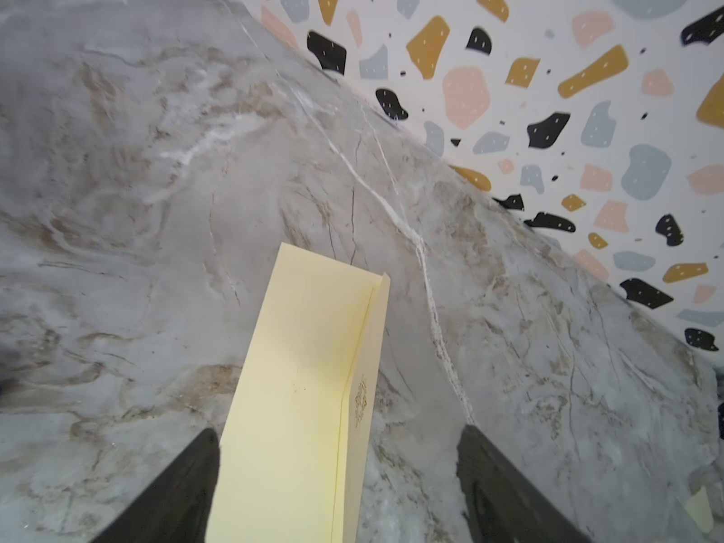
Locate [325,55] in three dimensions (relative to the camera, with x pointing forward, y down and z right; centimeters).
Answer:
(38.3, -25.7, -4.8)

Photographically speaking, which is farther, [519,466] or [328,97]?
[328,97]

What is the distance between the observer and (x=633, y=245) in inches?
15.14

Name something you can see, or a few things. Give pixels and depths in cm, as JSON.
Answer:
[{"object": "pale yellow envelope", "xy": [298, 399], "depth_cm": 23.5}]

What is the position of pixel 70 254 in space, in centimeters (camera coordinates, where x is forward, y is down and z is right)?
(21.2, -1.2, -21.9)

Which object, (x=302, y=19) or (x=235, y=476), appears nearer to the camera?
(x=235, y=476)

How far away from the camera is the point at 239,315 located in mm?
241

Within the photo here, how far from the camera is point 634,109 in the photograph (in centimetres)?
29.4

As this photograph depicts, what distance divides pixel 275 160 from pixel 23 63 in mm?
228

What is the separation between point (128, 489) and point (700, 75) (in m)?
0.503

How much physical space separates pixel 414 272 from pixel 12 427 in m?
0.315

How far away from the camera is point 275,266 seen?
26.5 centimetres

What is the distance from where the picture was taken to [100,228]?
225 mm

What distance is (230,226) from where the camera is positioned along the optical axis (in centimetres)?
26.2

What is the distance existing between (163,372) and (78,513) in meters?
0.083

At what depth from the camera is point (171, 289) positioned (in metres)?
0.228

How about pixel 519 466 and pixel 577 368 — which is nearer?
pixel 519 466

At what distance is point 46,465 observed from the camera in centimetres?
17.2
